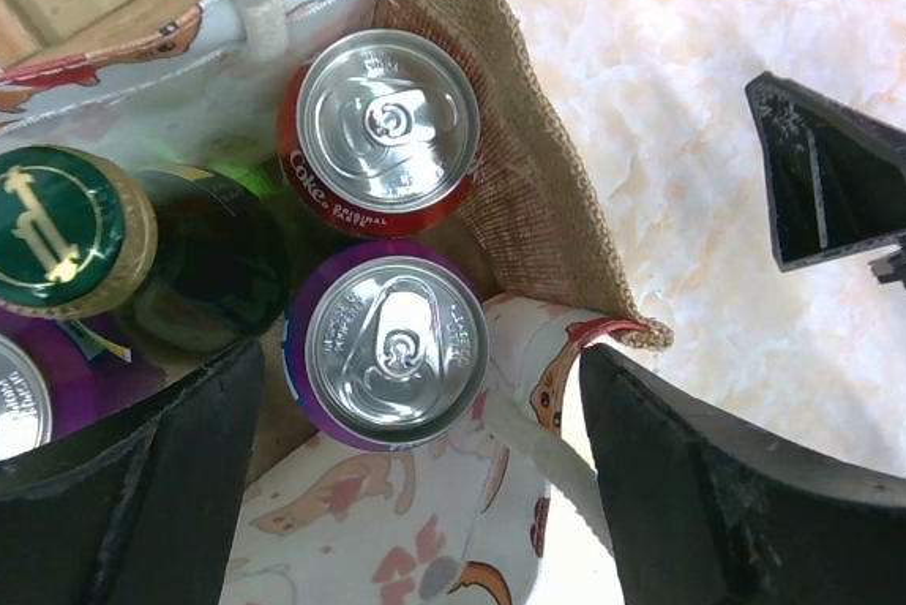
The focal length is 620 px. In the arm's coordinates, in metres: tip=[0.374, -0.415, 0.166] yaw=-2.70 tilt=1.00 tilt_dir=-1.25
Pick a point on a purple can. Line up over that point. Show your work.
Purple can: at (384, 346)
Spot straight below the gripper: (405, 358)
Gap right in the image ≈ -0.006 m
Gap up in the image ≈ 0.003 m
Image right, in the arm's axes = (cos(yaw), sin(yaw)) = (cos(-2.70), sin(-2.70)) = (-0.904, -0.427)
Image up, in the arm's axes = (-sin(yaw), cos(yaw)) = (0.427, -0.904)
Move = gap right * image right + gap up * image up = -0.006 * (-0.904, -0.427) + 0.003 * (0.427, -0.904) = (0.007, 0.000) m
Goal = tip + move = (0.374, -0.415) + (0.007, 0.000) = (0.381, -0.415) m
Distance to move = sqrt(0.007^2 + 0.000^2) = 0.007 m
Lined up before moving (within 0.02 m)? 0.007 < 0.02, so yes
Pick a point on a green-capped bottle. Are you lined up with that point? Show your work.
Green-capped bottle: at (65, 236)
Spot straight below the gripper: (405, 358)
Gap right in the image ≈ -0.064 m
Gap up in the image ≈ 0.019 m
Image right, in the arm's axes = (cos(yaw), sin(yaw)) = (cos(-2.70), sin(-2.70)) = (-0.904, -0.427)
Image up, in the arm's axes = (-sin(yaw), cos(yaw)) = (0.427, -0.904)
Move = gap right * image right + gap up * image up = -0.064 * (-0.904, -0.427) + 0.019 * (0.427, -0.904) = (0.066, 0.010) m
Goal = tip + move = (0.374, -0.415) + (0.066, 0.010) = (0.440, -0.405) m
Distance to move = sqrt(0.066^2 + 0.010^2) = 0.067 m
Lined up (within 0.02 m)? 0.067 >= 0.02, so no
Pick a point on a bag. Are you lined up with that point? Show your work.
Bag: at (187, 93)
Spot straight below the gripper: (405, 358)
Gap right in the image ≈ -0.063 m
Gap up in the image ≈ 0.074 m
Image right, in the arm's axes = (cos(yaw), sin(yaw)) = (cos(-2.70), sin(-2.70)) = (-0.904, -0.427)
Image up, in the arm's axes = (-sin(yaw), cos(yaw)) = (0.427, -0.904)
Move = gap right * image right + gap up * image up = -0.063 * (-0.904, -0.427) + 0.074 * (0.427, -0.904) = (0.089, -0.040) m
Goal = tip + move = (0.374, -0.415) + (0.089, -0.040) = (0.463, -0.455) m
Distance to move = sqrt(0.089^2 + (-0.040)^2) = 0.098 m
Lined up (within 0.02 m)? 0.098 >= 0.02, so no
